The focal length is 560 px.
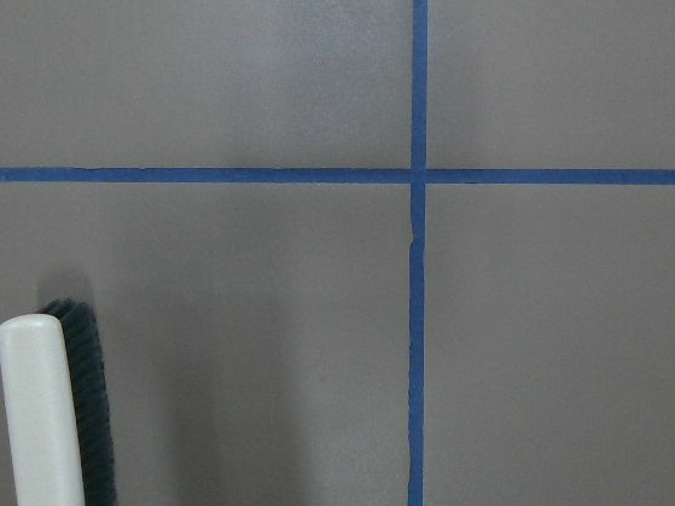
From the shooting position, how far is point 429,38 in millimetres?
377

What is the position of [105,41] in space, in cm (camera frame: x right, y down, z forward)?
(-16.1, -14.7, 38.2)

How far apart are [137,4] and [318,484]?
0.351m

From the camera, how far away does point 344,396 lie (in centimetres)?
37.5

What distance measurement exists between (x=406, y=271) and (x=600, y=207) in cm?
13.4

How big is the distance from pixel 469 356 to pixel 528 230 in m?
0.093

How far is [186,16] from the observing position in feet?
1.250

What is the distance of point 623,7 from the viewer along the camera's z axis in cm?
37.4

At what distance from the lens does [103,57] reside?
0.382 m

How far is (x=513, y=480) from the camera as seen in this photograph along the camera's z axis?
1.220ft

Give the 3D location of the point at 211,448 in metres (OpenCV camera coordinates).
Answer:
(-0.085, 0.132, 0.376)

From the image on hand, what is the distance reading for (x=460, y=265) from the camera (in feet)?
1.229

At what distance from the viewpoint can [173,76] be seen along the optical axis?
380 mm

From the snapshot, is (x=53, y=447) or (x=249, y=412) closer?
(x=53, y=447)

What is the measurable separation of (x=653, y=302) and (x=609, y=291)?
3.0 cm

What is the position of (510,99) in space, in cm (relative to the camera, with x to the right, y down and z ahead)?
(11.5, -10.3, 37.5)

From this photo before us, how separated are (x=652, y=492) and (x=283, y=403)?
248 millimetres

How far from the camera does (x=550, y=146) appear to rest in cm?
37.4

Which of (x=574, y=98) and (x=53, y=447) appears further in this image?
(x=574, y=98)

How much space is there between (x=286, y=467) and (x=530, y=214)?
235 mm
